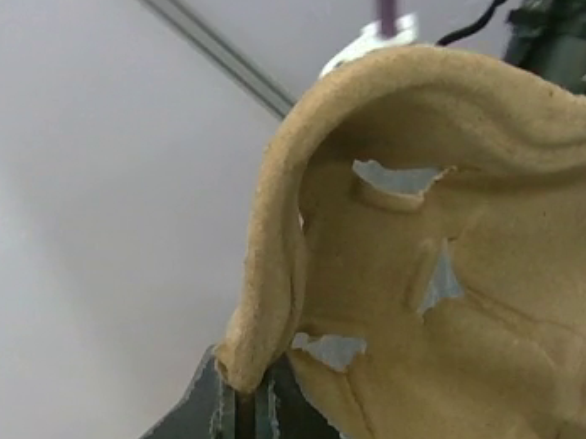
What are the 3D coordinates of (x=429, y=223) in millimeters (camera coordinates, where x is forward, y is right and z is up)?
(152, 31, -1)

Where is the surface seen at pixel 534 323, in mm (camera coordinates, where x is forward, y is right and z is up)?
(152, 55, -24)

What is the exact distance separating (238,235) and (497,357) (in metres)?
0.794

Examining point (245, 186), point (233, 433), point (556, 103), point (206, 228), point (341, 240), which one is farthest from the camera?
point (245, 186)

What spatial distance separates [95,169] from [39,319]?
0.620ft

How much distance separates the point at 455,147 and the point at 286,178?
39 mm

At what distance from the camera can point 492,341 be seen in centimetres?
15.4

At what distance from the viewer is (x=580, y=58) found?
0.941ft

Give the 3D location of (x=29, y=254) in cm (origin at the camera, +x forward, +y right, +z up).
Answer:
(70.3, -28.6, -3.8)

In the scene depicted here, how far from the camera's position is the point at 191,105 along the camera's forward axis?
35.44 inches

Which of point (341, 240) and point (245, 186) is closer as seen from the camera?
point (341, 240)

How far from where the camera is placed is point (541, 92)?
0.378ft

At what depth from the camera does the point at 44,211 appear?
28.48 inches

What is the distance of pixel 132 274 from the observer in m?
0.798

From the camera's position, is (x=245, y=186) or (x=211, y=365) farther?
(x=245, y=186)

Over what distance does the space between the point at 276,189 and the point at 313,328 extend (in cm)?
6.0

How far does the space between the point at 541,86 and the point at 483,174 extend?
2.7cm

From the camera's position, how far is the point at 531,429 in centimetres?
15.4

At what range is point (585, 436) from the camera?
0.152 meters

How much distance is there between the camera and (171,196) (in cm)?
85.7

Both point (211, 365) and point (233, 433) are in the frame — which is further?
point (211, 365)

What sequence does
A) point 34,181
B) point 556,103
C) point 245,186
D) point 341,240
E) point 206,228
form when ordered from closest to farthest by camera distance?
point 556,103
point 341,240
point 34,181
point 206,228
point 245,186

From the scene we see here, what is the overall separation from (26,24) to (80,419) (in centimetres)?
44.6
